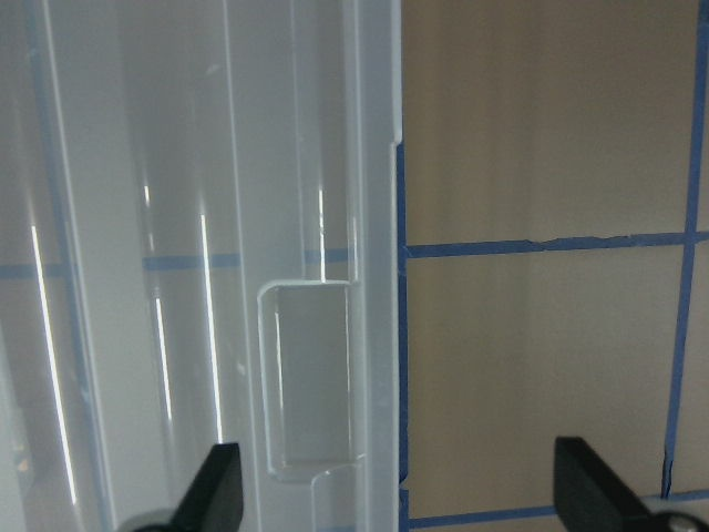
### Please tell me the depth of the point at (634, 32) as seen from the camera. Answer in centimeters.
37.8 centimeters

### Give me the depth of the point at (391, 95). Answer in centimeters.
18.1 centimeters

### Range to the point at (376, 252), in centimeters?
19.9 centimeters

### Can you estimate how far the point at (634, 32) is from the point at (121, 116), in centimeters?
37.6 centimeters

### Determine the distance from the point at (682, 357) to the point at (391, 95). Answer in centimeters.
39.3 centimeters

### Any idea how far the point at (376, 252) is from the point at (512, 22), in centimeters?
26.0 centimeters

